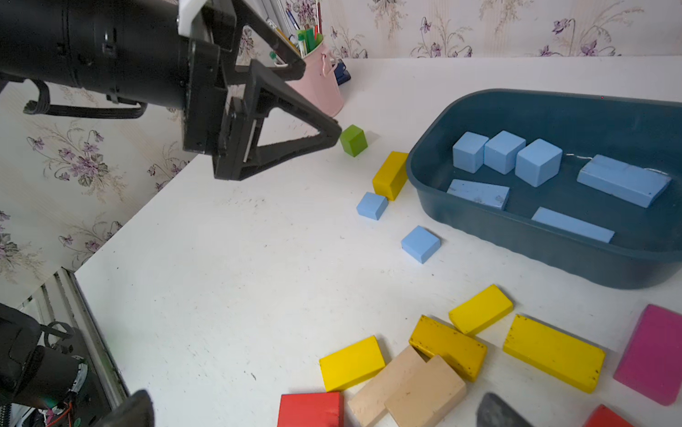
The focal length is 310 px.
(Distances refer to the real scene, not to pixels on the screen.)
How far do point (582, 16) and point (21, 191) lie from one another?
96.9 centimetres

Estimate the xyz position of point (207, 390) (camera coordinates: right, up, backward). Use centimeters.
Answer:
(-15.3, -18.9, -32.8)

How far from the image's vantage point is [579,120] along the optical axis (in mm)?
376

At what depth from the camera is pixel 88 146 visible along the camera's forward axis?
0.589 m

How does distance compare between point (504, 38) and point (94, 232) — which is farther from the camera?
point (94, 232)

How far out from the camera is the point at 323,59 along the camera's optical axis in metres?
0.546

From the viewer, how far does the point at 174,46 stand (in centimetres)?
18.0

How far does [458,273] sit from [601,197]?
0.524ft

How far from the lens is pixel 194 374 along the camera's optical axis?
345 mm

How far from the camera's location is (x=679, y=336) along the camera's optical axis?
23.6 centimetres

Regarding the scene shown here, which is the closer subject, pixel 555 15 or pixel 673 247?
pixel 673 247

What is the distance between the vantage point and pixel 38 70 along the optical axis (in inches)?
6.45

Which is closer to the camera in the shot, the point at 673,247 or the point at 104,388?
the point at 673,247

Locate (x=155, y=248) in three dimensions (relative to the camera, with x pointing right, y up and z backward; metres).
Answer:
(-0.337, -0.059, -0.527)

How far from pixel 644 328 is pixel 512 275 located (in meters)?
0.094

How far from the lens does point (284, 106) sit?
0.193 meters

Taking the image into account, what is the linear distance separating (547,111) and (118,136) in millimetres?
752
